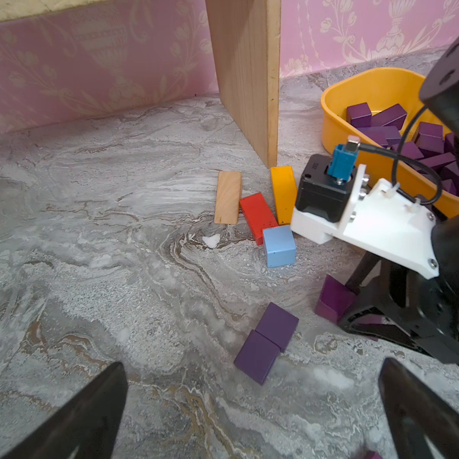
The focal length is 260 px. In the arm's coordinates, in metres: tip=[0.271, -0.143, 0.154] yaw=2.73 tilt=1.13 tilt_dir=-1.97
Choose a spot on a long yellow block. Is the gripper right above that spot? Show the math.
Long yellow block: pixel (283, 177)
Where the gripper would land: (258, 407)
Offset right in the picture ≈ 0.036 m
Offset up in the picture ≈ 0.235 m
Picture right, in the arm's axes = (cos(yaw), sin(yaw)) = (cos(2.73), sin(2.73)) = (-0.916, 0.400)
Picture up, in the arm's axes = (-sin(yaw), cos(yaw)) = (-0.400, -0.916)
Move = offset right × picture right + offset up × picture up = 0.036 × (-0.916, 0.400) + 0.235 × (-0.400, -0.916) = (-0.127, -0.201) m
Goal = tip + move = (0.271, -0.143) + (-0.127, -0.201) = (0.144, -0.344) m
Distance to move = √((-0.127)² + (-0.201)²) = 0.238 m
Lined up (within 0.02 m)? 0.238 ≥ 0.02, so no
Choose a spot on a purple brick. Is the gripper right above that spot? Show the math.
Purple brick: pixel (278, 322)
Where the gripper would land: (258, 407)
Offset right in the picture ≈ 0.019 m
Offset up in the picture ≈ 0.059 m
Picture right, in the arm's axes = (cos(yaw), sin(yaw)) = (cos(2.73), sin(2.73)) = (-0.916, 0.400)
Picture up, in the arm's axes = (-sin(yaw), cos(yaw)) = (-0.400, -0.916)
Move = offset right × picture right + offset up × picture up = 0.019 × (-0.916, 0.400) + 0.059 × (-0.400, -0.916) = (-0.041, -0.046) m
Goal = tip + move = (0.271, -0.143) + (-0.041, -0.046) = (0.230, -0.189) m
Distance to move = √((-0.041)² + (-0.046)²) = 0.062 m
Lined up (within 0.02 m)? 0.062 ≥ 0.02, so no
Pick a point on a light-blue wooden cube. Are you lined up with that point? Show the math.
Light-blue wooden cube: pixel (280, 249)
Where the gripper would land: (258, 407)
Offset right in the picture ≈ 0.024 m
Offset up in the picture ≈ 0.123 m
Picture right, in the arm's axes = (cos(yaw), sin(yaw)) = (cos(2.73), sin(2.73)) = (-0.916, 0.400)
Picture up, in the arm's axes = (-sin(yaw), cos(yaw)) = (-0.400, -0.916)
Move = offset right × picture right + offset up × picture up = 0.024 × (-0.916, 0.400) + 0.123 × (-0.400, -0.916) = (-0.071, -0.103) m
Goal = tip + move = (0.271, -0.143) + (-0.071, -0.103) = (0.200, -0.246) m
Distance to move = √((-0.071)² + (-0.103)²) = 0.125 m
Lined up (within 0.02 m)? 0.125 ≥ 0.02, so no
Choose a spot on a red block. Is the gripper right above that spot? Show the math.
Red block: pixel (257, 214)
Where the gripper would land: (258, 407)
Offset right in the picture ≈ 0.002 m
Offset up in the picture ≈ 0.179 m
Picture right, in the arm's axes = (cos(yaw), sin(yaw)) = (cos(2.73), sin(2.73)) = (-0.916, 0.400)
Picture up, in the arm's axes = (-sin(yaw), cos(yaw)) = (-0.400, -0.916)
Move = offset right × picture right + offset up × picture up = 0.002 × (-0.916, 0.400) + 0.179 × (-0.400, -0.916) = (-0.073, -0.163) m
Goal = tip + move = (0.271, -0.143) + (-0.073, -0.163) = (0.198, -0.306) m
Distance to move = √((-0.073)² + (-0.163)²) = 0.179 m
Lined up (within 0.02 m)? 0.179 ≥ 0.02, so no
